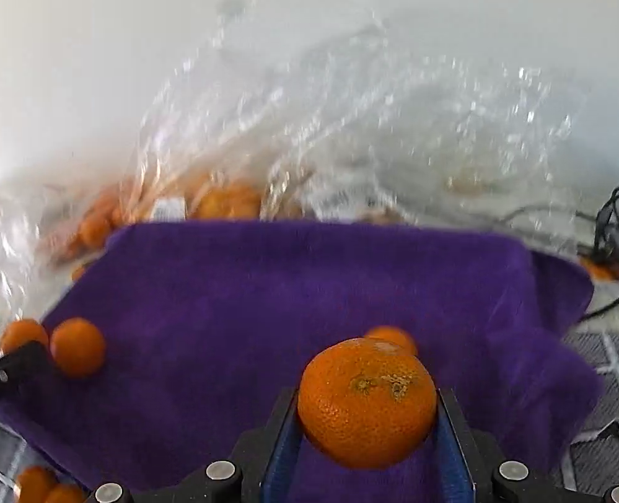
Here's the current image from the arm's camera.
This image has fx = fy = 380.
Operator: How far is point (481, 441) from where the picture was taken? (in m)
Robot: 0.077 metres
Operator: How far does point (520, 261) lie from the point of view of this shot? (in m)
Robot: 0.197 metres
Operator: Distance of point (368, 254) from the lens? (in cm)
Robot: 25.2 centimetres
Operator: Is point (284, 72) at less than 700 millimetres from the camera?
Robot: Yes
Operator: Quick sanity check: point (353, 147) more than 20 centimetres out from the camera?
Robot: Yes
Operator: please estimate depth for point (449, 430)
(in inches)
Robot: 3.3 inches
